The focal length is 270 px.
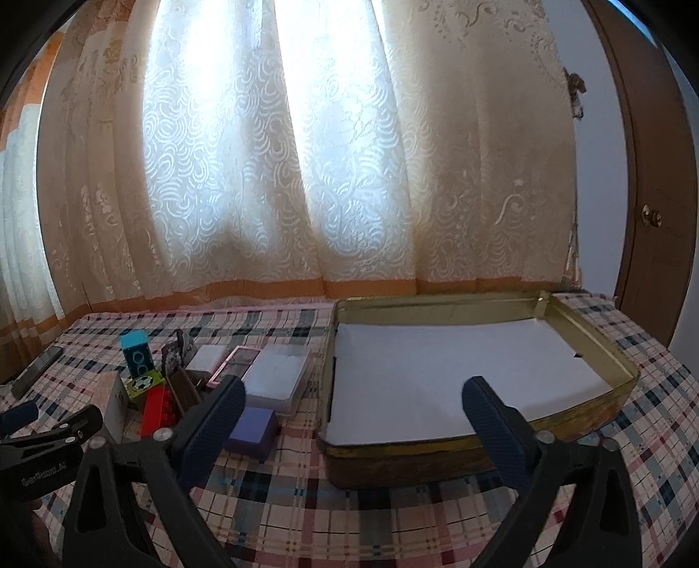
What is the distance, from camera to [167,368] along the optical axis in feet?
0.769

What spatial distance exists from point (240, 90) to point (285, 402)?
407 mm

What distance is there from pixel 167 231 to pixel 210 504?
398 mm

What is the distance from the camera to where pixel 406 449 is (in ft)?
0.428

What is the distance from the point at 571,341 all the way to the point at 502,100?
35.6 cm

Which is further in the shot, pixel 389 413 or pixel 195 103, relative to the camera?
pixel 195 103

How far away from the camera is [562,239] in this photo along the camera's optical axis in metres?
0.378

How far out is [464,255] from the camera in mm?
396

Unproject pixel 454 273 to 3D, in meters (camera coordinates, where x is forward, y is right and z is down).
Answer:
(0.411, 0.164, -0.044)

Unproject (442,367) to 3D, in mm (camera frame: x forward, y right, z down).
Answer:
(258, 91, 68)

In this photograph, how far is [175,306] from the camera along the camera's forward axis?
1.391 ft

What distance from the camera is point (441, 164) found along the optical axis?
33.8 centimetres

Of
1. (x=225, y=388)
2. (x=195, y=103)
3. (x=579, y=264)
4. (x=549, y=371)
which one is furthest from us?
(x=579, y=264)

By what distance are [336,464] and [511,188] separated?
1.390 feet

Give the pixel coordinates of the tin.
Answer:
(620, 385)

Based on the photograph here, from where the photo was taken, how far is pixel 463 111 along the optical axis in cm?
29.2

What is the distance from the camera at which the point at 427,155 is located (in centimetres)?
34.3

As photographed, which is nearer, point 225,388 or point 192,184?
point 225,388
